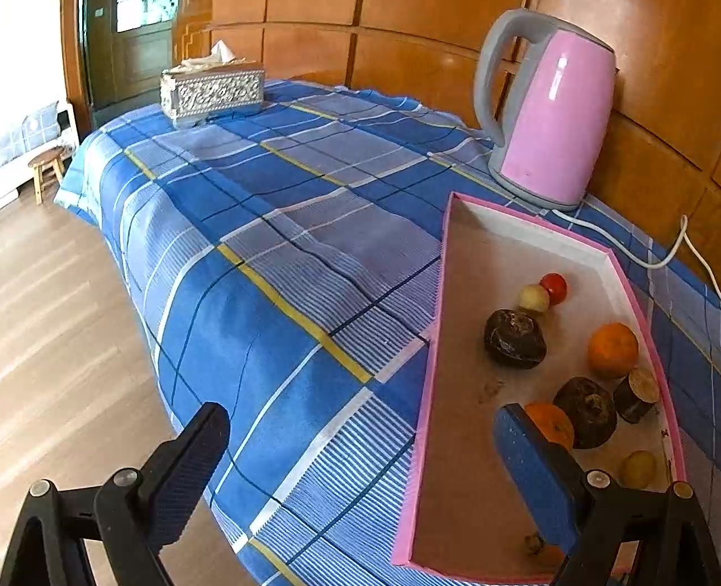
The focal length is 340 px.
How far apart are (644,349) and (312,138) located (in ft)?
1.565

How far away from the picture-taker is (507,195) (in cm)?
40.0

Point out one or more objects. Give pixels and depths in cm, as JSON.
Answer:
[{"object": "table", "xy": [274, 230], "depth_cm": 28.4}, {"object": "pink kettle", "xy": [554, 118], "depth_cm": 32.4}, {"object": "silver tissue box", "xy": [213, 90], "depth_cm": 46.0}, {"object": "pink-edged tray", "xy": [428, 393], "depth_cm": 15.8}]

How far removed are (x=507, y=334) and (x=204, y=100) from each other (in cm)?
55.9

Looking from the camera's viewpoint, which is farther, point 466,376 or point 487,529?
point 466,376

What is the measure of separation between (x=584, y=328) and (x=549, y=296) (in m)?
0.051

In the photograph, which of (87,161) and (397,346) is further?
(87,161)

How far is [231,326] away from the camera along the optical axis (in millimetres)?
221

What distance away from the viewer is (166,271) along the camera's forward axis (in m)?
0.263

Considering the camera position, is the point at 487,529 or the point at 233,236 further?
the point at 233,236

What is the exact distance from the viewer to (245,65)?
18.69 inches

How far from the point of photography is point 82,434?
56.9 centimetres

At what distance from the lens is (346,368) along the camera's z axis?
0.653 feet

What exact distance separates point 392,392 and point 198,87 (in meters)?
0.544

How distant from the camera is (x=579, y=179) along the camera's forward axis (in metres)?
0.368

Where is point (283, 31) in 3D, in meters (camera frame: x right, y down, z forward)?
(-0.222, -0.758, 0.763)

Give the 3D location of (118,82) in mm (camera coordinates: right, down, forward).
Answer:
(-2671, -2378, 2565)

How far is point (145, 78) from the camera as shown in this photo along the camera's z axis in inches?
108.56
